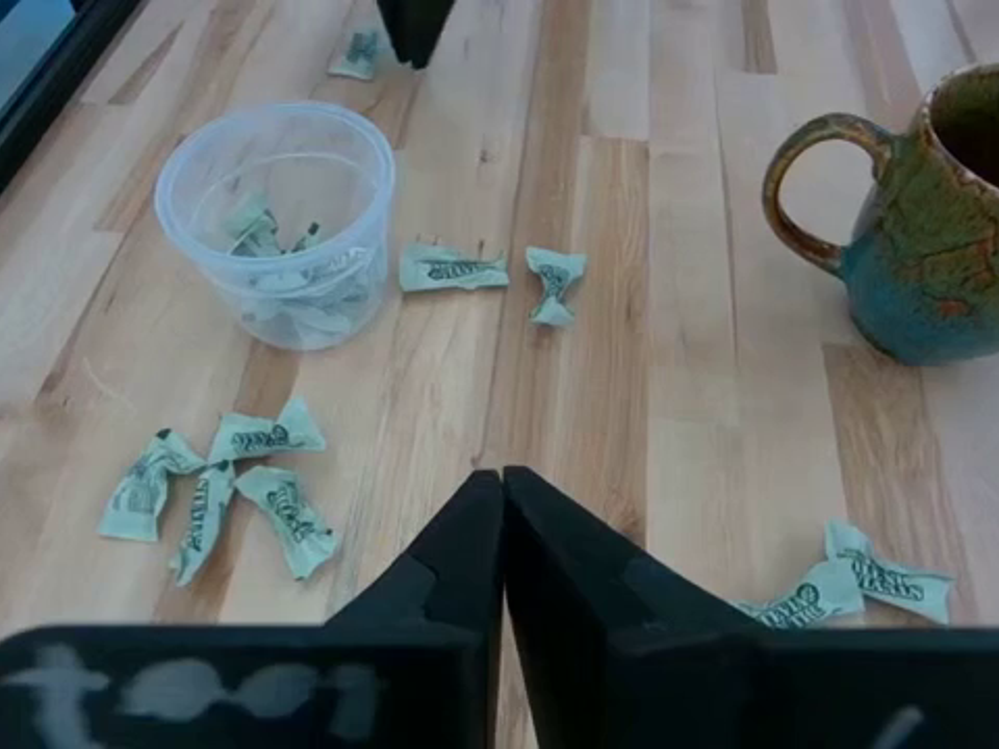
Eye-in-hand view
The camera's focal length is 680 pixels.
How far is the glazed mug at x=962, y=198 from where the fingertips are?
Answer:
249 mm.
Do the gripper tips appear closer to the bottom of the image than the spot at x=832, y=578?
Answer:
No.
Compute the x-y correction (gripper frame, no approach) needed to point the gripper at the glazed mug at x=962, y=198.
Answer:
Right 184 mm, up 34 mm.
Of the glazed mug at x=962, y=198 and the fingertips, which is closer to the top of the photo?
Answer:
The glazed mug at x=962, y=198.
